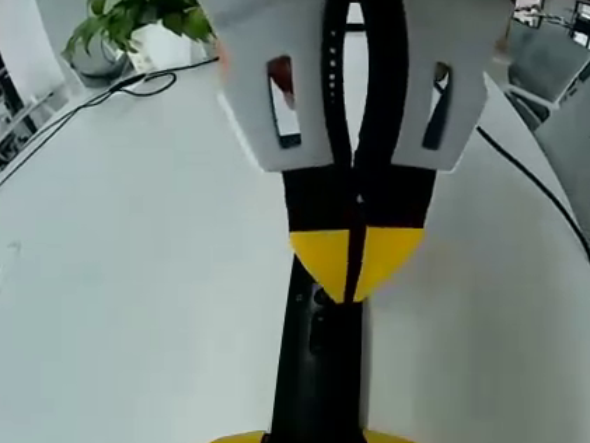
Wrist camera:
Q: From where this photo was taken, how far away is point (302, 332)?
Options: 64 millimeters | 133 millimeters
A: 133 millimeters
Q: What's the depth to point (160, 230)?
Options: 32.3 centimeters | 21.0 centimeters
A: 21.0 centimeters
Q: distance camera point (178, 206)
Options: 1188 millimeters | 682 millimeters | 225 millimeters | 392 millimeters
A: 225 millimeters
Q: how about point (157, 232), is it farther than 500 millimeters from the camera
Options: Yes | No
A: No
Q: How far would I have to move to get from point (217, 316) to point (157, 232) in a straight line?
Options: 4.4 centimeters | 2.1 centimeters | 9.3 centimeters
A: 9.3 centimeters
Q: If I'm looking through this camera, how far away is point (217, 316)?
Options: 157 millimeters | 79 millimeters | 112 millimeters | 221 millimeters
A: 157 millimeters
